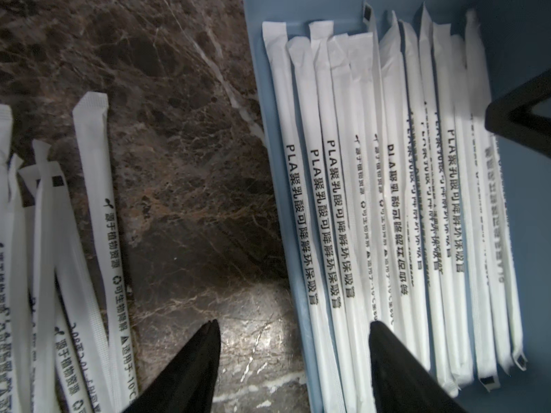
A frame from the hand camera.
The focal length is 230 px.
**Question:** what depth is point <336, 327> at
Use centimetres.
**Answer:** 13.8 cm

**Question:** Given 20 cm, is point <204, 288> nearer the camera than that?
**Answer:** yep

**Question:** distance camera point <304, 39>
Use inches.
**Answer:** 5.2 in

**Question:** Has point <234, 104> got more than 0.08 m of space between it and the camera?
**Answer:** yep

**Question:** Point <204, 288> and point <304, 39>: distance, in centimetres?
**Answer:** 14.7 cm

